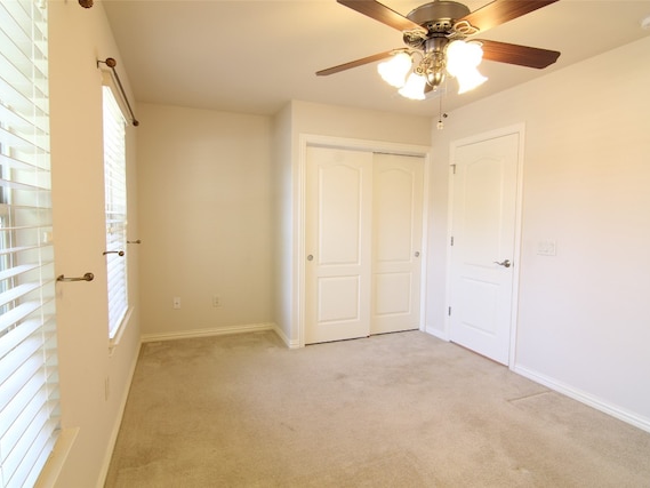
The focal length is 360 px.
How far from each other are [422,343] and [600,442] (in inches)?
71.2

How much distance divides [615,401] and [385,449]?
1686mm

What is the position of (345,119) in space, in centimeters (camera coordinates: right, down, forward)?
(21, -129, 372)

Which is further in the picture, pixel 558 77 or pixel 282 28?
pixel 558 77

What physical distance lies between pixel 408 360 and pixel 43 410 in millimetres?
2868

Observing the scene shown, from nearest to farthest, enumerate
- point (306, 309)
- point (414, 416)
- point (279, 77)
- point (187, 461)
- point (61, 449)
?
1. point (61, 449)
2. point (187, 461)
3. point (414, 416)
4. point (279, 77)
5. point (306, 309)

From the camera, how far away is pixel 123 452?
6.62 feet

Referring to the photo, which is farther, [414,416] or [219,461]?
[414,416]

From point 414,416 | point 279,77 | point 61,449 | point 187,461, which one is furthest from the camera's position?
point 279,77

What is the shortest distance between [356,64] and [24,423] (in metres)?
1.93

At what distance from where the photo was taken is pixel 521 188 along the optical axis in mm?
3070

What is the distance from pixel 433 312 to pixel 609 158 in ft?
7.45

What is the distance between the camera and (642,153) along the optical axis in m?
2.30

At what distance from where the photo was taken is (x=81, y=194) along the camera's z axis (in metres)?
1.53

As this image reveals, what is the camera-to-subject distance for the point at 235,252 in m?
4.09

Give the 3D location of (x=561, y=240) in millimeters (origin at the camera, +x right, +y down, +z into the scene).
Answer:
(1828, -26, 2774)

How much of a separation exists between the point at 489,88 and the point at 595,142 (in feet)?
3.28

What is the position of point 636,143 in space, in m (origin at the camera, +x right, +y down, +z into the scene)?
(2.03, -0.65, 2.33)

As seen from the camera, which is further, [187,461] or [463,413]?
[463,413]

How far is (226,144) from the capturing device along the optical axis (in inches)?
157

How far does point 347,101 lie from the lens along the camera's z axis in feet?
11.6

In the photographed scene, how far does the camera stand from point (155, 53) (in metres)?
2.53

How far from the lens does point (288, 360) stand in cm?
336
